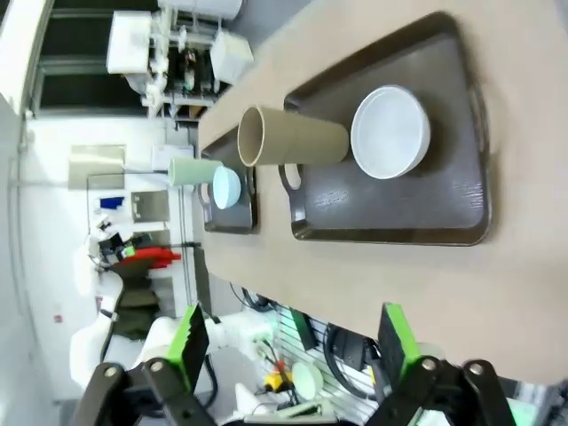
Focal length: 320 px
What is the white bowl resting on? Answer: The white bowl is resting on a dark tray.
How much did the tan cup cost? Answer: The photo can't show what the tan cup cost, so I can't tell.
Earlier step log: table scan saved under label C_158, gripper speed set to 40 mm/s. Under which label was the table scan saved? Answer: The table scan was saved under label C_158.
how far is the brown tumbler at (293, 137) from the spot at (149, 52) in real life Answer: I'd say 3.28 meters.
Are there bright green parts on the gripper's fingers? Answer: Yes, the gripper's fingers have bright green parts.
